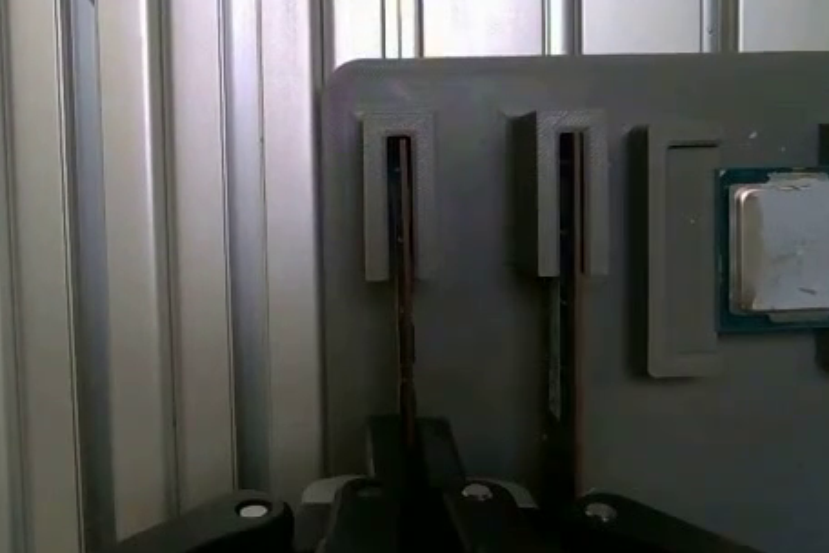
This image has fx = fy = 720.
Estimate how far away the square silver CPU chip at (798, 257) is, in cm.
16.6
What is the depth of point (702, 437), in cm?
17.4
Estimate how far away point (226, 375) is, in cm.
17.9
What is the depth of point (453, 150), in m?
0.169
